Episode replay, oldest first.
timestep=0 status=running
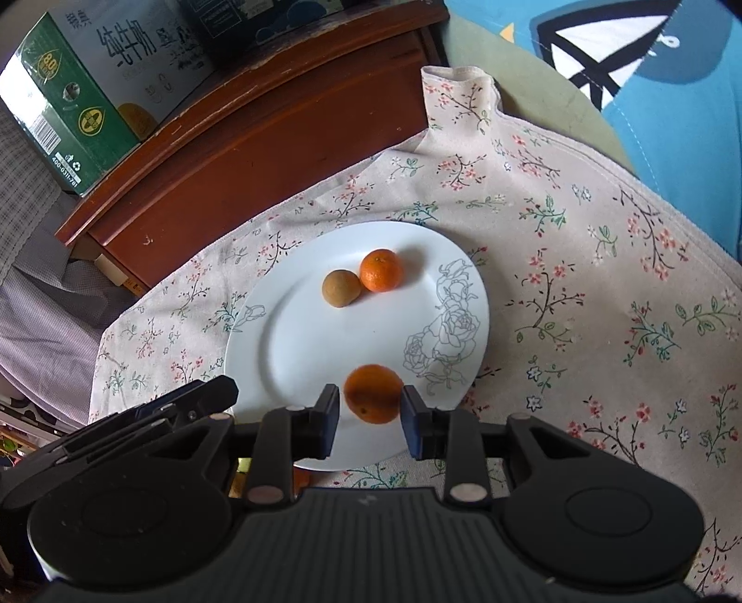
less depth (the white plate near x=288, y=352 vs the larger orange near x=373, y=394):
The larger orange
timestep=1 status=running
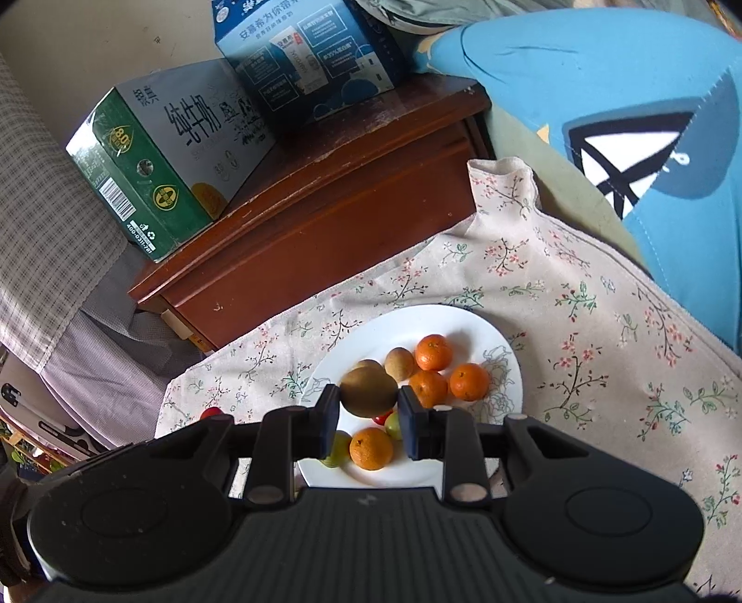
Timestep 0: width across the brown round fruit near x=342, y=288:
1.2 inches
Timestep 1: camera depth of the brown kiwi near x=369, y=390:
5.4 inches
